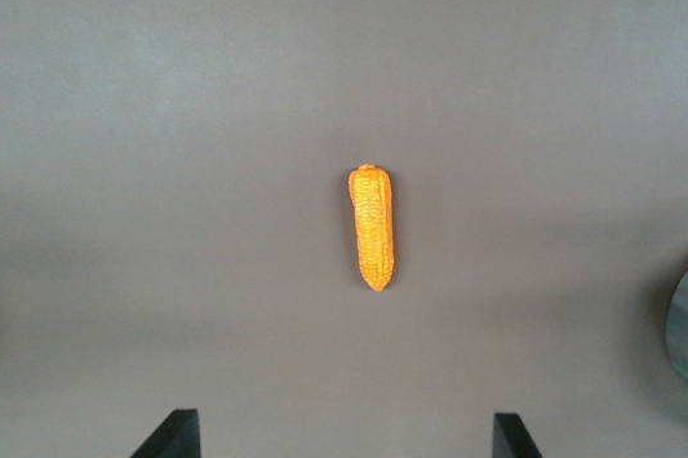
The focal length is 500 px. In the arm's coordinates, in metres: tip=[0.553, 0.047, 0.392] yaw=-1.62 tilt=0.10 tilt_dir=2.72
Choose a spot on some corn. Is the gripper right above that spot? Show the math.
Corn: at (371, 189)
Where the gripper would land: (382, 230)
Offset right in the image ≈ -0.010 m
Offset up in the image ≈ 0.043 m
Image right, in the arm's axes = (cos(yaw), sin(yaw)) = (cos(-1.62), sin(-1.62)) = (-0.049, -0.999)
Image up, in the arm's axes = (-sin(yaw), cos(yaw)) = (0.999, -0.049)
Move = offset right × image right + offset up × image up = -0.010 × (-0.049, -0.999) + 0.043 × (0.999, -0.049) = (0.043, 0.008) m
Target = tip + move = (0.553, 0.047) + (0.043, 0.008) = (0.596, 0.055) m
Length of the move = √(0.043² + 0.008²) = 0.044 m
Lined up (within 0.02 m)? 0.044 ≥ 0.02, so no
